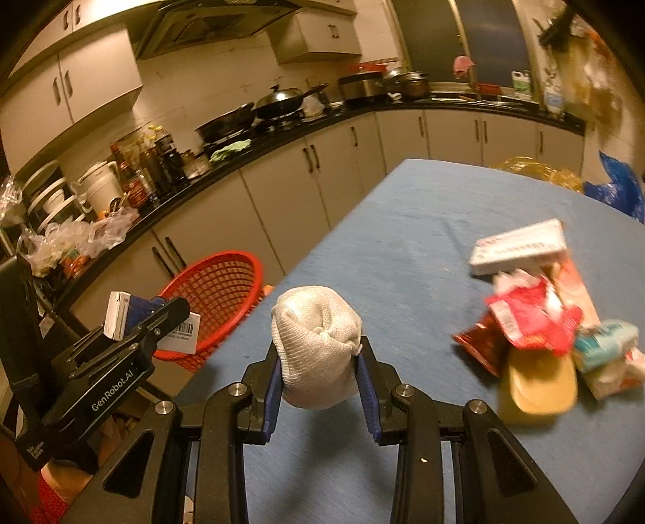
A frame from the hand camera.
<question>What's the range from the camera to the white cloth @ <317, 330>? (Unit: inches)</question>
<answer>3.9</answer>
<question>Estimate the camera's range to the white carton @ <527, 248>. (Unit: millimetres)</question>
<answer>173</answer>
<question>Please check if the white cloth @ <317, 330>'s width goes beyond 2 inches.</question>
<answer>no</answer>
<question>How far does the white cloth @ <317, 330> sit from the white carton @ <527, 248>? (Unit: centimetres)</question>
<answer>22.0</answer>
